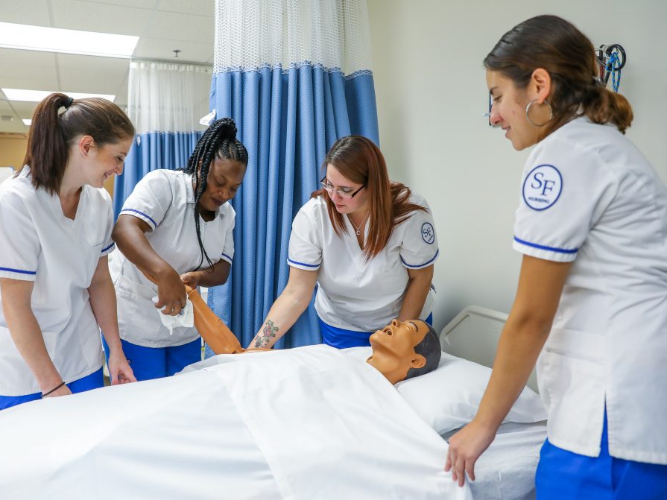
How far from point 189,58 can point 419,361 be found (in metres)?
3.86

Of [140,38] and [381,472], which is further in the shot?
[140,38]

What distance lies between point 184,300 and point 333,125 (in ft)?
3.62

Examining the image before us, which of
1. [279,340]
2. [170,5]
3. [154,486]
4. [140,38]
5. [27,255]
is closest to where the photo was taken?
[154,486]

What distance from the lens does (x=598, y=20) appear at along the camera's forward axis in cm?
150

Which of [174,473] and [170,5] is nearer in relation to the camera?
[174,473]

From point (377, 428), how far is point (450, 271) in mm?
1108

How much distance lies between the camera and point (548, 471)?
91 centimetres

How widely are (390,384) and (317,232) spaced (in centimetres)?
62

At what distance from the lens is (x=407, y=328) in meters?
1.51

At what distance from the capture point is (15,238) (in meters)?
1.19

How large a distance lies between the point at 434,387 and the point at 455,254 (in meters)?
0.86

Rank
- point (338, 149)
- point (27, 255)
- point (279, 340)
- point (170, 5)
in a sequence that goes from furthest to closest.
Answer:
point (170, 5)
point (279, 340)
point (338, 149)
point (27, 255)

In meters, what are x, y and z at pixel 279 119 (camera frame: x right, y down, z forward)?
(-0.23, -0.55, 2.11)

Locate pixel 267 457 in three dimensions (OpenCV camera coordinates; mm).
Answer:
(-141, 439, 1050)

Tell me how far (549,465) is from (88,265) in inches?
49.5

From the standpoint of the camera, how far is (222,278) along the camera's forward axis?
1.88 metres

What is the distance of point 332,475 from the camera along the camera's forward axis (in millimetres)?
1046

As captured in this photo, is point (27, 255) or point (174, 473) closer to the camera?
point (174, 473)

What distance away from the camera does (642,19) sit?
1.39m

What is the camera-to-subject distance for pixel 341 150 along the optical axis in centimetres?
165

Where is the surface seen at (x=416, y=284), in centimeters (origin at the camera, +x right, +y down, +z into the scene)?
(30, 12, 178)

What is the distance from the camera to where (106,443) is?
98 centimetres
